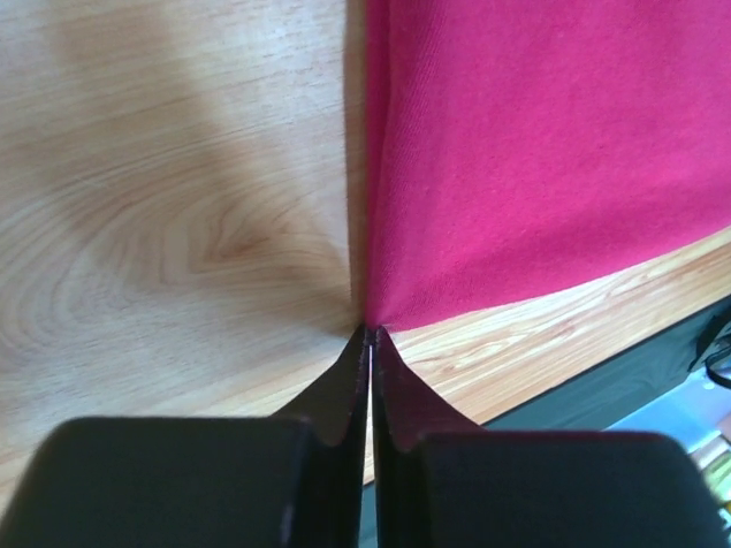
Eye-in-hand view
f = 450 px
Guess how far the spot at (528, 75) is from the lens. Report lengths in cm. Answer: 11.1 cm.
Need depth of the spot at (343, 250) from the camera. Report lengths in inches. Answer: 4.8 in.
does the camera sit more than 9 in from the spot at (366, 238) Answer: No.
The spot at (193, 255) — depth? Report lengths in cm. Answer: 10.4 cm.
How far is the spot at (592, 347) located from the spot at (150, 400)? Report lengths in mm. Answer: 228 mm.
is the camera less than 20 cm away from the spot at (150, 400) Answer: Yes.
